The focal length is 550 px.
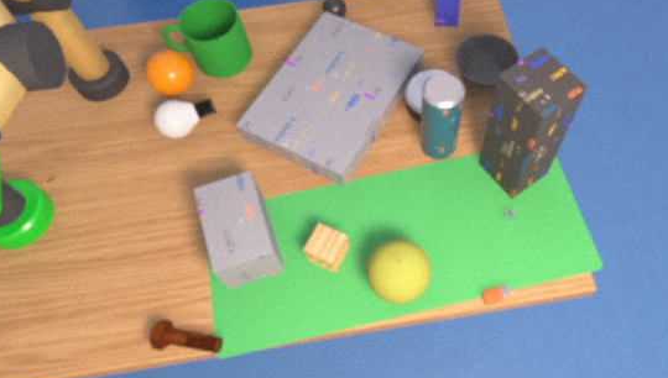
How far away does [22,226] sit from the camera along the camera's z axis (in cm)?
76.4

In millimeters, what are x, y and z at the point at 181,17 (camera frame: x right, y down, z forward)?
(-224, -255, 847)

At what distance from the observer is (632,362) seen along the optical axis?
1.24m

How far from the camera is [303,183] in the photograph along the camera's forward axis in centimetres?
78.3

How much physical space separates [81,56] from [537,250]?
69.2 centimetres

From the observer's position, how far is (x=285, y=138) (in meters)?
0.78

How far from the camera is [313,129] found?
0.78 meters

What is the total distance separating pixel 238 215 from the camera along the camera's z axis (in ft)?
2.27

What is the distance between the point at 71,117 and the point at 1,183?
17.8 cm

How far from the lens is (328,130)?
77.6 cm

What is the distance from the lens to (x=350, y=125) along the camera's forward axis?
30.55 inches

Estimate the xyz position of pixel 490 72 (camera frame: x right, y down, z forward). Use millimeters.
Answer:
(243, -182, 831)

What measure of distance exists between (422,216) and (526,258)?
14.7 centimetres

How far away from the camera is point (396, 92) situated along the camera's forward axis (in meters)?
0.80

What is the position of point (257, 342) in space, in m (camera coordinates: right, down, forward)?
(-0.092, 0.189, 0.687)
